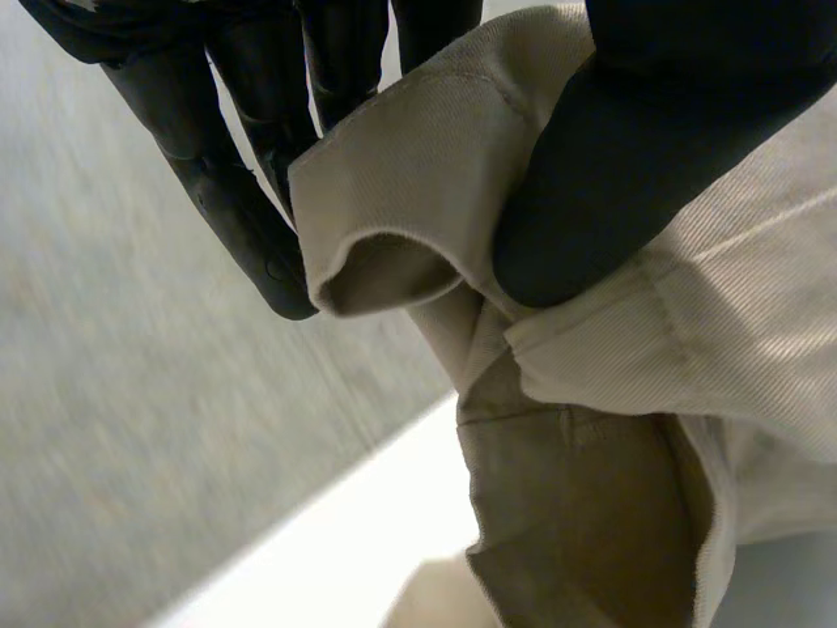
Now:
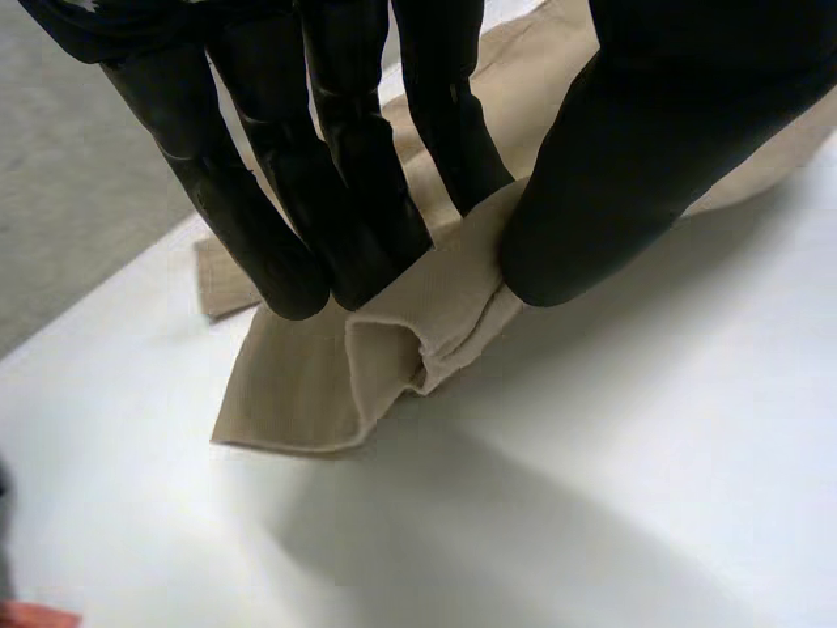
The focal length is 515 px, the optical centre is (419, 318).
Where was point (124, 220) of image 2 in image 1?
[296, 477]
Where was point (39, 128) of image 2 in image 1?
[249, 406]
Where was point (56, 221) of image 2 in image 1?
[246, 479]
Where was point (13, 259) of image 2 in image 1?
[209, 512]
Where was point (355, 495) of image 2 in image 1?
out of view
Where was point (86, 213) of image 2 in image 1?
[269, 472]
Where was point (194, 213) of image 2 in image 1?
[352, 470]
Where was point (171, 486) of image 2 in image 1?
out of view
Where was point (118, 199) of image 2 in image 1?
[294, 459]
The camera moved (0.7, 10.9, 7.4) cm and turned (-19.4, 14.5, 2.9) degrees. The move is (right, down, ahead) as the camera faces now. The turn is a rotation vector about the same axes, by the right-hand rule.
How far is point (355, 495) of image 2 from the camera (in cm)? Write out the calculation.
Match in image 1: out of view, so can't triangulate
Estimated depth ≈ 21.6 cm
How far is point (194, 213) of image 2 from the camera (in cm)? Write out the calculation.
Match in image 1: (352, 470)
Lens distortion: small
With the camera's turn undone = (352, 470) rotated by (19.4, -14.5, -2.9) degrees = (220, 301)
Disparity in y = 301 − 213 = 88 px
Pixels from centre = 301 − 318 = -17 px
Depth = (focal length × move down − pixels from centre × move ahead) / disparity = (515 × 10.9 − (-17) × 7.4) / 88 = (5613.5 − (-125.8)) / 88 = 5739.3 / 88 = 65.2 cm
